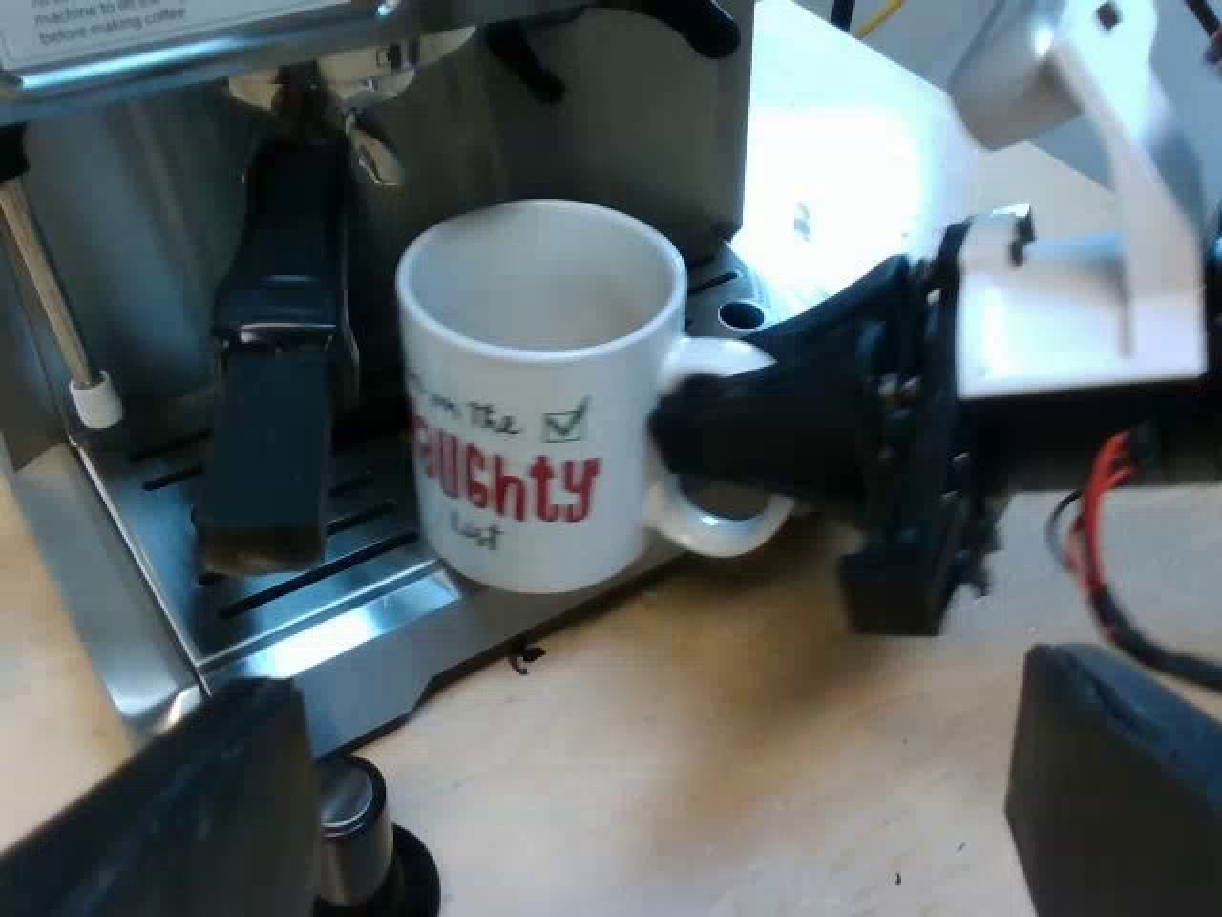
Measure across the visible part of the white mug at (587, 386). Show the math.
Real size ≈ 11.4 cm
Edges: (560, 203), (615, 573)
Size in the image = √((615 - 560)² + (573 - 203)²) = 374 px
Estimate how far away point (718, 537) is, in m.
0.35
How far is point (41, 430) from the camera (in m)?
0.38
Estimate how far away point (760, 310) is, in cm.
47.9
